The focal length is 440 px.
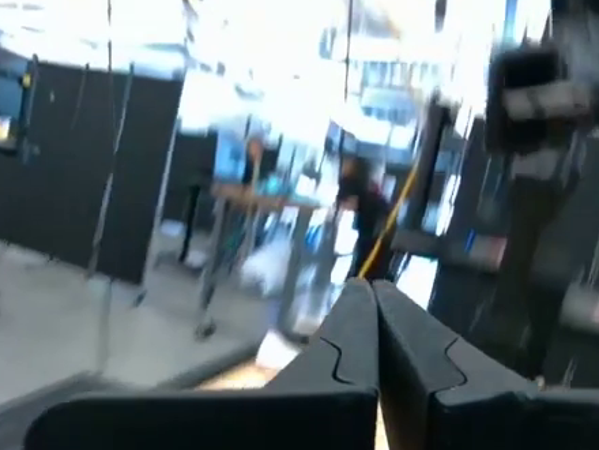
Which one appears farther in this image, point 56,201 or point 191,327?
point 56,201

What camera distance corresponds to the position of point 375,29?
342.9 centimetres

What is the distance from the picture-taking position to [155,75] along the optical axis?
3448 millimetres

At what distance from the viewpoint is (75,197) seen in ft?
11.852

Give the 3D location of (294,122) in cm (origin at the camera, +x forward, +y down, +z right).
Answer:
(362.8, -83.9, -3.3)

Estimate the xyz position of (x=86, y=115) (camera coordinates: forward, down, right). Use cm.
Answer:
(354.8, -85.0, -164.5)

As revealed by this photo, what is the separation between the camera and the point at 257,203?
346.2 cm

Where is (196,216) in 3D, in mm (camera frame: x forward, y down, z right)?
(3654, -71, -825)

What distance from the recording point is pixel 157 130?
11.386ft

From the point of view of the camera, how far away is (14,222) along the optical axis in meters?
3.695

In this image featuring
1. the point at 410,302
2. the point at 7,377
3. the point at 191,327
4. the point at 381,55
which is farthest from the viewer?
the point at 381,55

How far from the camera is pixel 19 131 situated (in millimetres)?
2568

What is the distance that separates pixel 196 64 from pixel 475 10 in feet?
7.266

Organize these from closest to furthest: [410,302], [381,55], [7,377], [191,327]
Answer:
1. [410,302]
2. [7,377]
3. [191,327]
4. [381,55]

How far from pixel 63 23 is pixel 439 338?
4107 millimetres

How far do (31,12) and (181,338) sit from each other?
267.9cm

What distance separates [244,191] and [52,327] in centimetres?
156.9

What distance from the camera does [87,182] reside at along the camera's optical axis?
3587mm

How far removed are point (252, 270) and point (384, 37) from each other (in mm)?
2107

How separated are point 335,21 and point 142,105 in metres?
1.643

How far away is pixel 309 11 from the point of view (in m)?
3.497

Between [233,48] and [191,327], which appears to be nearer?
[191,327]

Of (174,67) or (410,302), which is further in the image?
(174,67)
